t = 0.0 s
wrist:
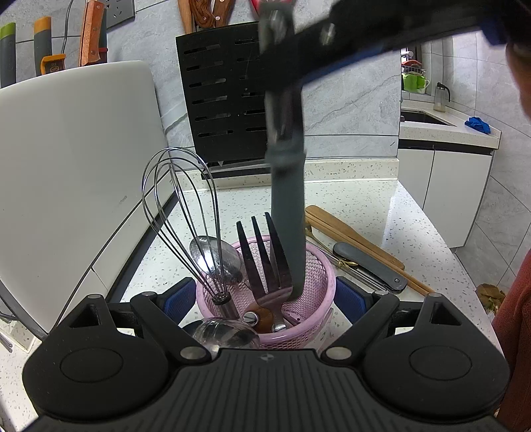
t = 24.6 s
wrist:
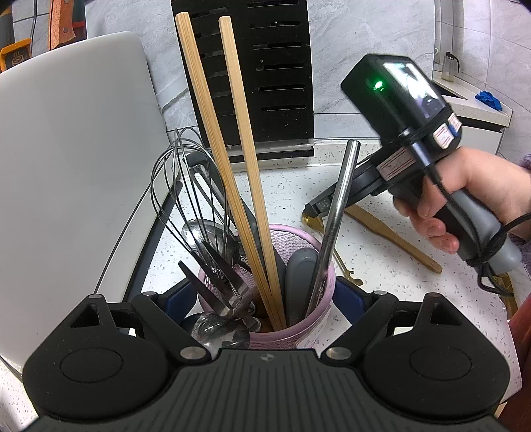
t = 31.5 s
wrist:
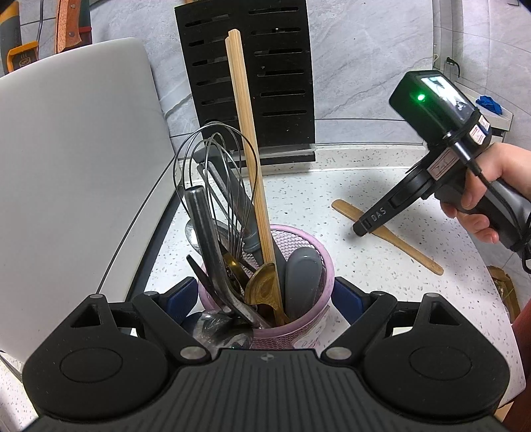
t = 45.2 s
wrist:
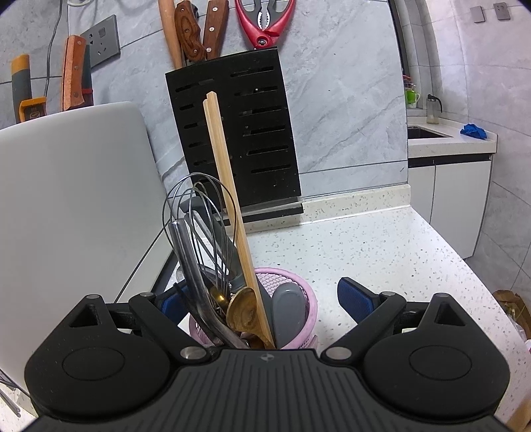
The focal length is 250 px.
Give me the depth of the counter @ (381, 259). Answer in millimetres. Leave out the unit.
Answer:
301
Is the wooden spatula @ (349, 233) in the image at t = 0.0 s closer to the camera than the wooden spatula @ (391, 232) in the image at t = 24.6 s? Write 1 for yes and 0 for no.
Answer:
0
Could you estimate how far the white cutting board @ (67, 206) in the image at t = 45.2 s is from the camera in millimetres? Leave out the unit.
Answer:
169
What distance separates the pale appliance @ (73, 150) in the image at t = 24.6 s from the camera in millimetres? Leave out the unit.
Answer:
157
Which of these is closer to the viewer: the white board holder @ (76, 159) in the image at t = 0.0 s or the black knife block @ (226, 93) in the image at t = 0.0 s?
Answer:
white board holder
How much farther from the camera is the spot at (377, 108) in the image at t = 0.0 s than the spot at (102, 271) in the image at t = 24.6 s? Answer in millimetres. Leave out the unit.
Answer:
186
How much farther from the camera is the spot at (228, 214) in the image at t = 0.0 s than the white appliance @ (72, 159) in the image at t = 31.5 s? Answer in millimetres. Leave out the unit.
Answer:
240
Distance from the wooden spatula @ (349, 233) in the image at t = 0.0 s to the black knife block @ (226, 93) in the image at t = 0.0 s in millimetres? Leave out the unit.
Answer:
272
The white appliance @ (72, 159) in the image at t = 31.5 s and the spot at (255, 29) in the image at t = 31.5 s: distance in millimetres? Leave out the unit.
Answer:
238
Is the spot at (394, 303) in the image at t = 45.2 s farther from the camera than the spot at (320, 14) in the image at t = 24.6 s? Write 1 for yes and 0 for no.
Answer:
0
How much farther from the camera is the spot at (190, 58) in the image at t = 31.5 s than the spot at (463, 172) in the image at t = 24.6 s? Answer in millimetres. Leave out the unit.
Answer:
129
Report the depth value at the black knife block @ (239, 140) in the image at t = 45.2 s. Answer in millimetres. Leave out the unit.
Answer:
320
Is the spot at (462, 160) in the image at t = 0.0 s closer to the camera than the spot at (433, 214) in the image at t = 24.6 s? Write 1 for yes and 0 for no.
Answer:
0
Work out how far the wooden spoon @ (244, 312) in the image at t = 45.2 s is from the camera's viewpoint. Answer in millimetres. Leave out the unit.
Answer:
119
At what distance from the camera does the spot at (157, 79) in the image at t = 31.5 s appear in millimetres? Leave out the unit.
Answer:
302
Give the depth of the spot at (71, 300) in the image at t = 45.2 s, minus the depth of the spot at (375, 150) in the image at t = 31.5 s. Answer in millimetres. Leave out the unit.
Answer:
-206
